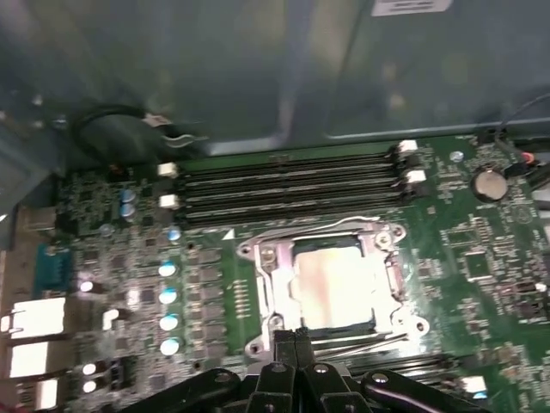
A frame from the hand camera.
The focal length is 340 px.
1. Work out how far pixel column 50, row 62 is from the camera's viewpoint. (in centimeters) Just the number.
13.4
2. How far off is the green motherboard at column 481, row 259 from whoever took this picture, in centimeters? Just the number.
20.7
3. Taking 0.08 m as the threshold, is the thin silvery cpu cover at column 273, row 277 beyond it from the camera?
Yes.
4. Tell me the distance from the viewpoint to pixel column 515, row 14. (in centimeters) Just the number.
13.9
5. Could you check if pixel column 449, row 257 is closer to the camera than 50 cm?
Yes.
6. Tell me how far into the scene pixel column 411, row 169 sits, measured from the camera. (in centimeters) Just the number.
20.6
